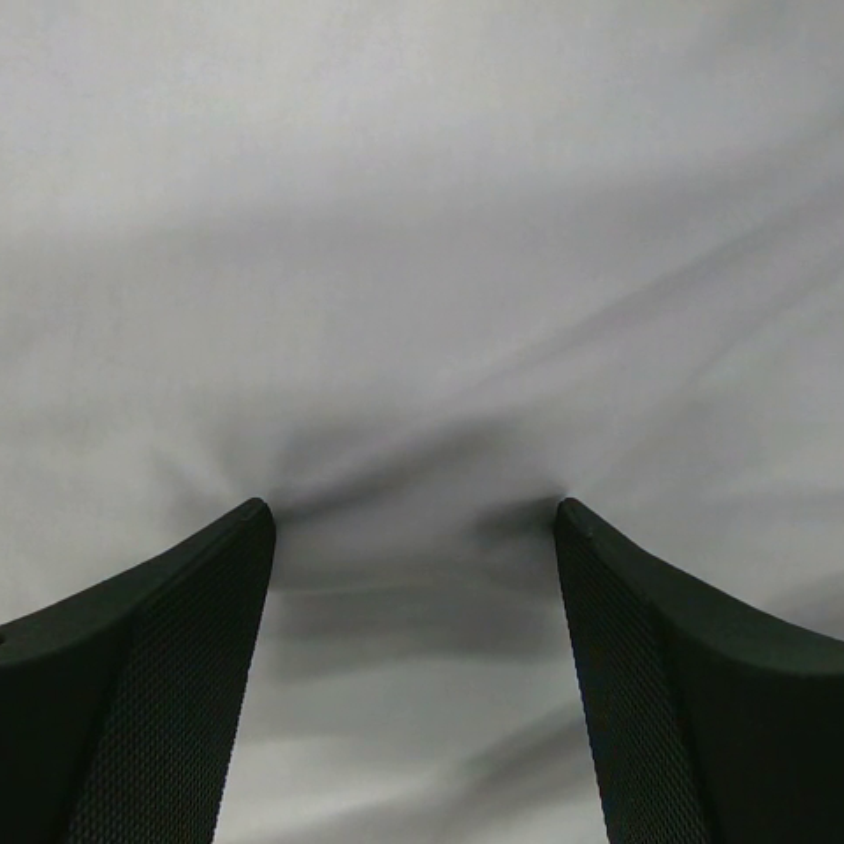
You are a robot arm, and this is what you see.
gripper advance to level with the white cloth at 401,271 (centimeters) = 3
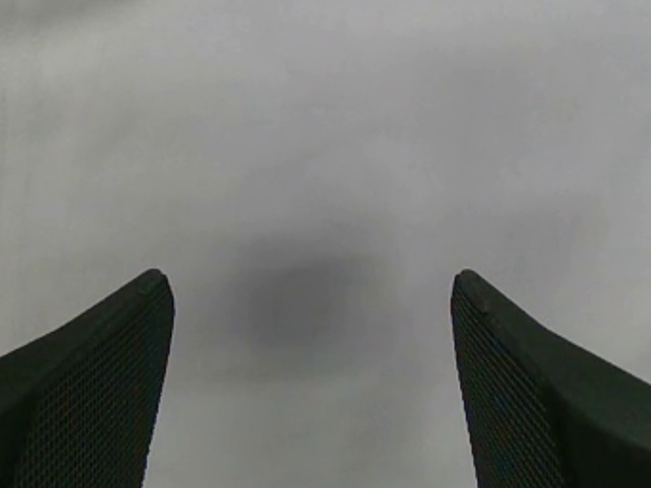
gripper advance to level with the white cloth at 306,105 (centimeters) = 5
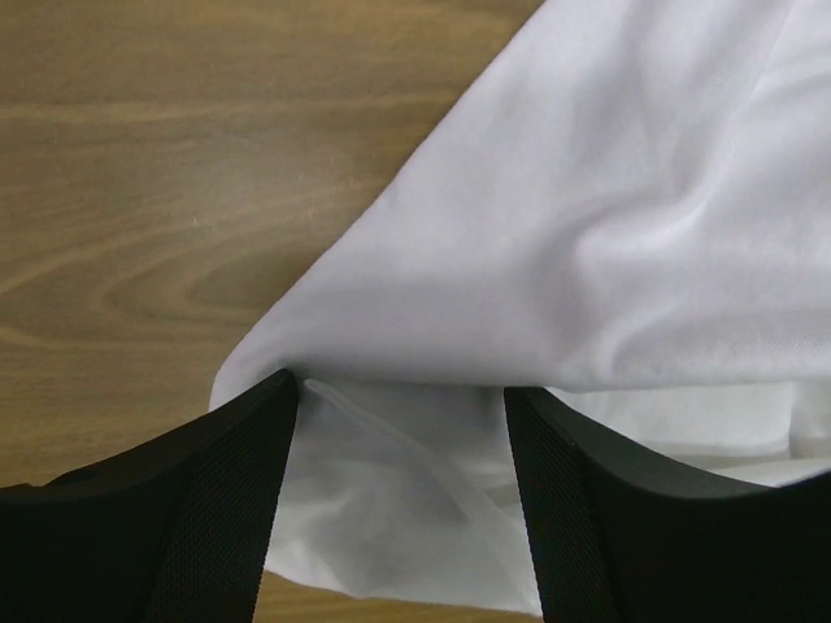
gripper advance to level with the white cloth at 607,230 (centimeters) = 3
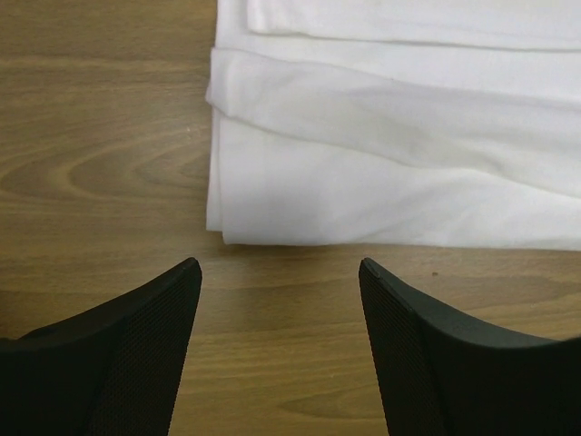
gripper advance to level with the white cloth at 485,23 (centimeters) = 10
